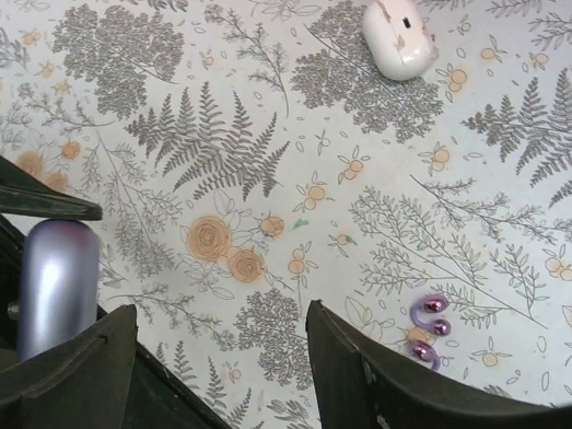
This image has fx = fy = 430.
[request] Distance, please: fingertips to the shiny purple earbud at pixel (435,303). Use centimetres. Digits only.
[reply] 21.2
